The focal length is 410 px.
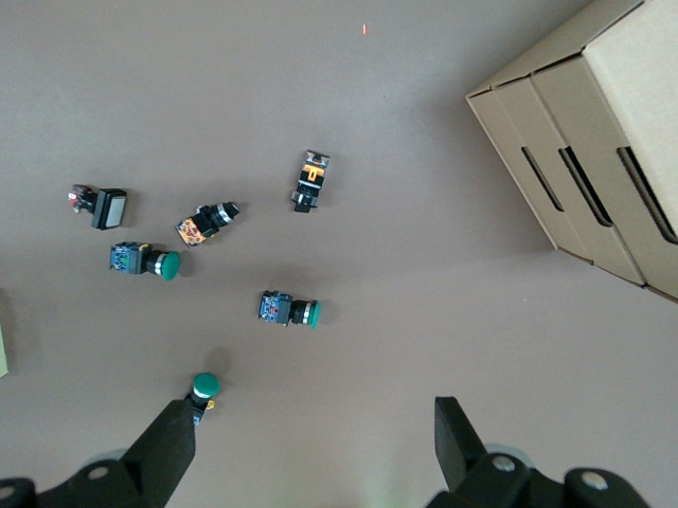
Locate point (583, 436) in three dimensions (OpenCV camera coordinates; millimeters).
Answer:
(377, 283, 634)

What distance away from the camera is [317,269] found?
55.6 cm

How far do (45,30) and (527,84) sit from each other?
1.753 feet

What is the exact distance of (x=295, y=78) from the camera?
1.622 feet

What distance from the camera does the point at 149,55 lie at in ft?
1.589

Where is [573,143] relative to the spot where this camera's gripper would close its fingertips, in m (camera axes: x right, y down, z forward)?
(0.206, -0.155, 0.179)

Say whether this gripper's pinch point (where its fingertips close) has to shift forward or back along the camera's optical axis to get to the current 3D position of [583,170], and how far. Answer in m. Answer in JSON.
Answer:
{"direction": "forward", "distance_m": 0.194}

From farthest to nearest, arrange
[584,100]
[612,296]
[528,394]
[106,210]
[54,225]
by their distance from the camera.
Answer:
[528,394] > [612,296] > [54,225] > [106,210] > [584,100]

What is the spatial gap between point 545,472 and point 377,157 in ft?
1.850

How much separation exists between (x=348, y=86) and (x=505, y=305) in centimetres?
36.4

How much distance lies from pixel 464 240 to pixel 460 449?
1.513ft

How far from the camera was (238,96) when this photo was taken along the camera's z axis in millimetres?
498

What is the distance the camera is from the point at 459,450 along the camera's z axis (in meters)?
0.116

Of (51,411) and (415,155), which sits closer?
(415,155)

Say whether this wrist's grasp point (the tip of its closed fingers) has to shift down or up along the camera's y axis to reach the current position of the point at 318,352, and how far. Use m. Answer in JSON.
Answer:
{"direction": "down", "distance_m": 0.080}

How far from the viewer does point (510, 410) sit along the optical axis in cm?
61.9

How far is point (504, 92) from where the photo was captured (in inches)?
15.76

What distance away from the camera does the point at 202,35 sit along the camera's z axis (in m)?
0.480

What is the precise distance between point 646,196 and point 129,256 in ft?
1.778

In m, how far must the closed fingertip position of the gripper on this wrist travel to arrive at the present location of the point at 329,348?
0.430

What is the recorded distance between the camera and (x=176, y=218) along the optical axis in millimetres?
534

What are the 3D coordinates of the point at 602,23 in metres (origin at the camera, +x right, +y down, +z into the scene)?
(0.183, -0.163, 0.285)

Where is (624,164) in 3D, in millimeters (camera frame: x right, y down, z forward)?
(209, -67, 300)

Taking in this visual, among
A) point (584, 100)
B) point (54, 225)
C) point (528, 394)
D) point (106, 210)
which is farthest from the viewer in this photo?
point (528, 394)

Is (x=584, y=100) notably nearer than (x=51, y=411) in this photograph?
Yes

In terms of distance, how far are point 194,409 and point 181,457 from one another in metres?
0.486

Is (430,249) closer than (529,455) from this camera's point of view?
Yes
